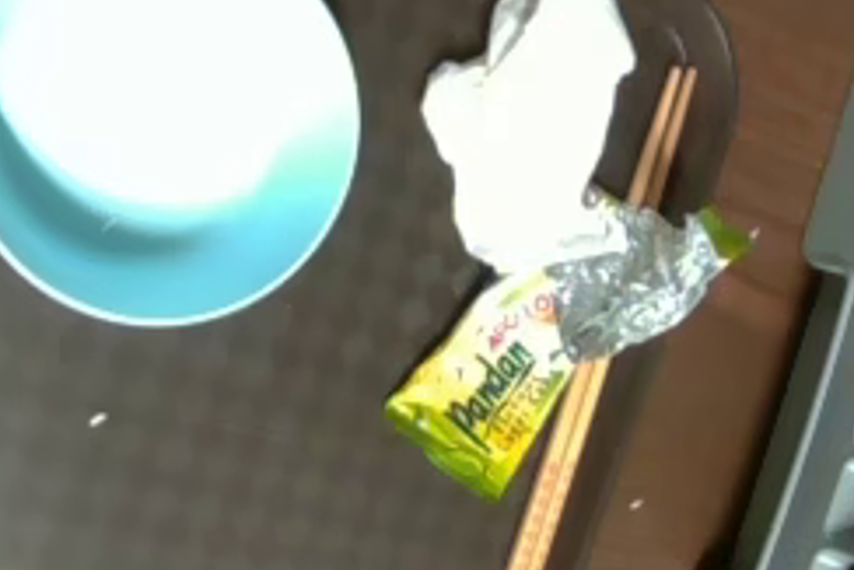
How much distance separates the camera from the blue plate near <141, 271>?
around 36.2 cm
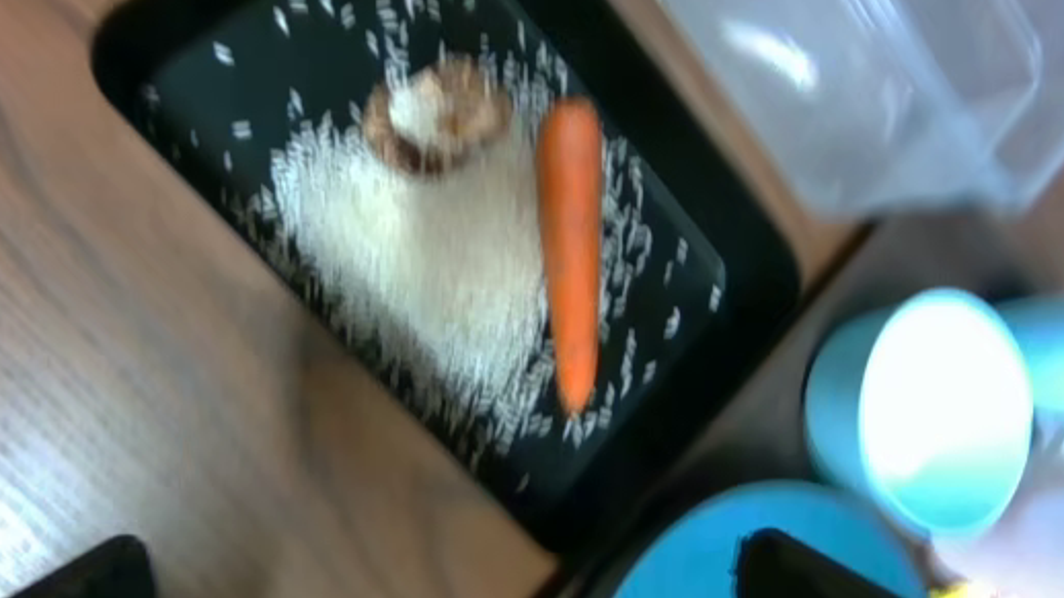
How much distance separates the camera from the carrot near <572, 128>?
around 28.5 cm
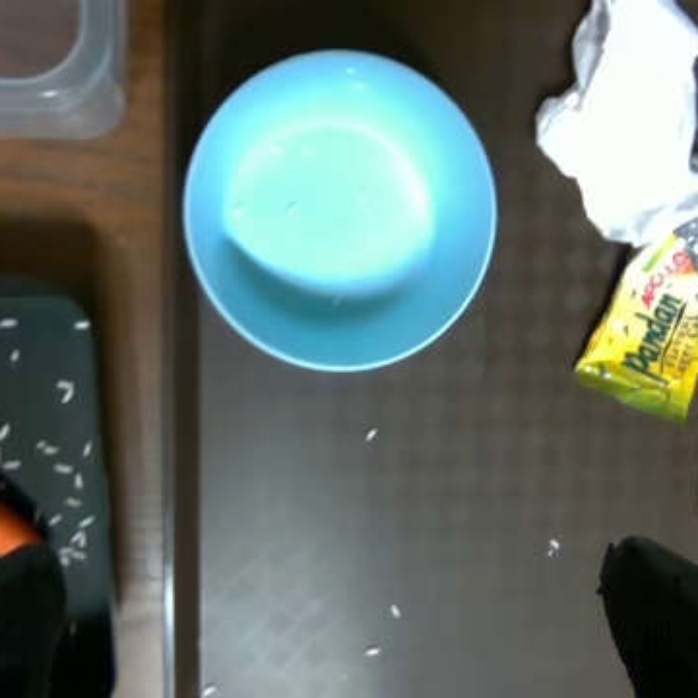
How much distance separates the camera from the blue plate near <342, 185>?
around 27.9 cm
